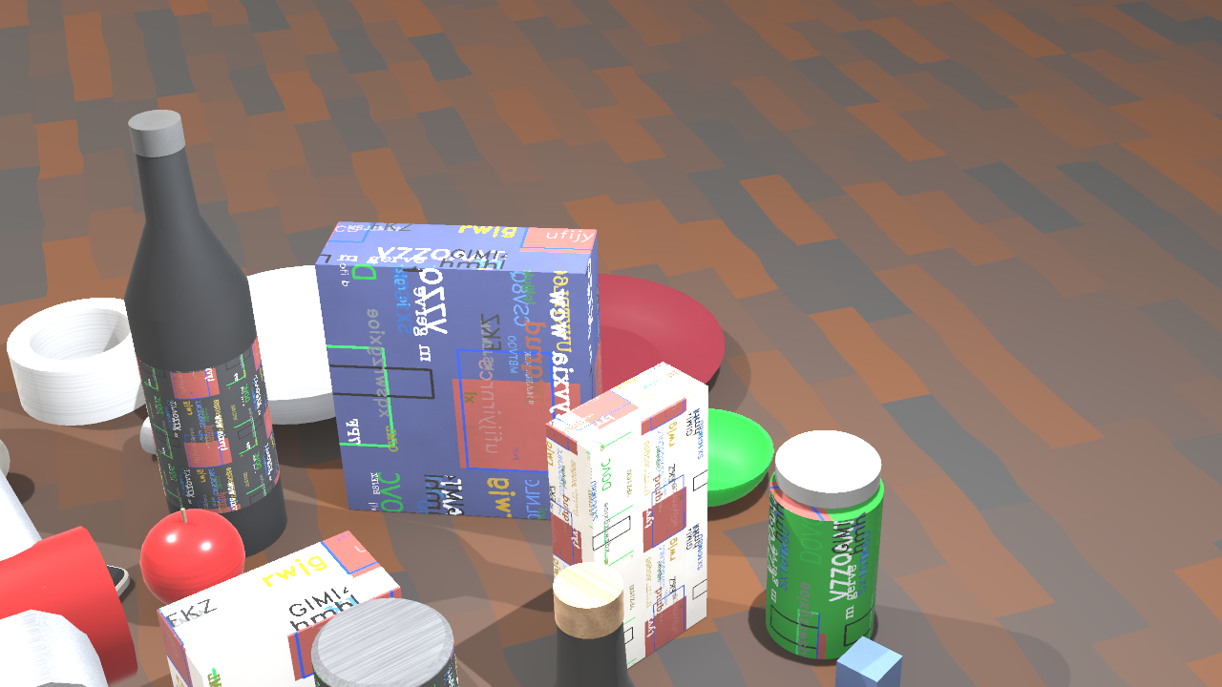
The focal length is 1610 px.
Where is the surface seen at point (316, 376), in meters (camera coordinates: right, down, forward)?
(-0.229, 0.026, 1.253)

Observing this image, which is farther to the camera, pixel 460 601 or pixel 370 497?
pixel 370 497

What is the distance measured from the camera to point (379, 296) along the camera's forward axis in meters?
1.018

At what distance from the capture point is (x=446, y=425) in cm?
106.5

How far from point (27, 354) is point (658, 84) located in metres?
0.780

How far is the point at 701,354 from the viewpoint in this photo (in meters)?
1.242

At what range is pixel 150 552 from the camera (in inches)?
39.39

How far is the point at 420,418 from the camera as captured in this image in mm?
1065

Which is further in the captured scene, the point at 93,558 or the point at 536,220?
the point at 536,220

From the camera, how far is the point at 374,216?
149.2cm

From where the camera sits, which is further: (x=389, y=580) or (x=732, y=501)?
(x=732, y=501)

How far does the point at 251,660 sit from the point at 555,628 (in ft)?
0.663

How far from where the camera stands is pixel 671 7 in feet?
6.382

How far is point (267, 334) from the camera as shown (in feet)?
4.225

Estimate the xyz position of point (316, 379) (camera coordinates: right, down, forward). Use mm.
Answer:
(-228, 28, 1249)

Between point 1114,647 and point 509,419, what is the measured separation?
404mm

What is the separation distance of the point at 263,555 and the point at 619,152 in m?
0.666
